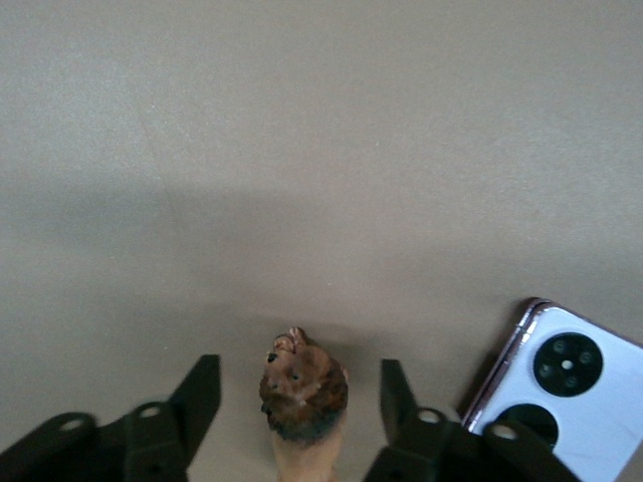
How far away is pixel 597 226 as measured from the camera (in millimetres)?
181

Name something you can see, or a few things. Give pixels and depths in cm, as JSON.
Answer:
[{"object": "lion statue", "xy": [304, 392], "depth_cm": 14.0}]

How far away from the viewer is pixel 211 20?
0.184 m

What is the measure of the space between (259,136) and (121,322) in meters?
0.123

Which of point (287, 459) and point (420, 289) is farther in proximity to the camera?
point (420, 289)

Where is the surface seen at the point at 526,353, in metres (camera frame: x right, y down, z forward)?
(0.091, 0.049, 0.174)

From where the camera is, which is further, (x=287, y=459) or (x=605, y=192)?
(x=605, y=192)

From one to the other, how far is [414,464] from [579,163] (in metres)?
0.160

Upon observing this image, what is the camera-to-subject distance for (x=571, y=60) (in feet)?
0.570

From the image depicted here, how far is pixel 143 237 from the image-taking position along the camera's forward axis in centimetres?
20.0

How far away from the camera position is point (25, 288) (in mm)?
209

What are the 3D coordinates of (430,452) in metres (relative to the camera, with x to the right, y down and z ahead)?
(0.026, 0.050, 0.094)

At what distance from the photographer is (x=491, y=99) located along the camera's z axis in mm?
178

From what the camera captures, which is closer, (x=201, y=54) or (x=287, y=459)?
(x=287, y=459)

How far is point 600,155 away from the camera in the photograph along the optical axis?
0.177 meters

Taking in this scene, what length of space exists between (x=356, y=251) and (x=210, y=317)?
0.083 m

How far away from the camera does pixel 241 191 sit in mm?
193

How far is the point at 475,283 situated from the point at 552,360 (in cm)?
4.6
